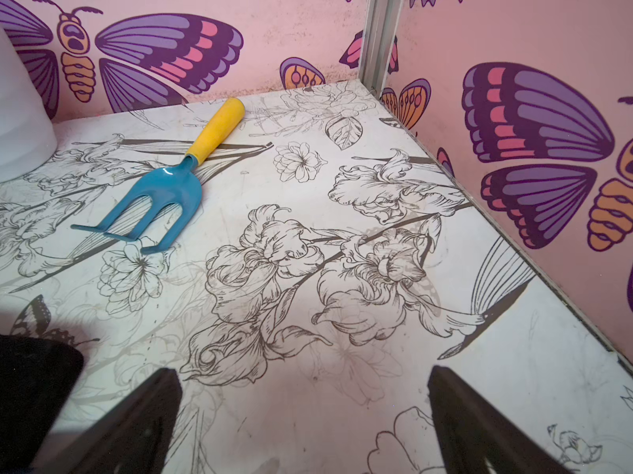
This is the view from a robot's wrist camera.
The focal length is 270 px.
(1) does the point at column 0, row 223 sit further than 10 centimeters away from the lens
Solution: Yes.
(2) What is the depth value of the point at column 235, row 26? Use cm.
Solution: About 34.6 centimeters.
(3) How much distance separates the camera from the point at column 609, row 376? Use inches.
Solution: About 6.8 inches.
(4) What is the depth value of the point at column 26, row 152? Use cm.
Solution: About 24.4 centimeters.
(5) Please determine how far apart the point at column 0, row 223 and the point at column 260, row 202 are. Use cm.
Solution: About 22.6 centimeters.
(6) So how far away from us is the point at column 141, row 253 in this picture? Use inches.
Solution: About 8.1 inches.
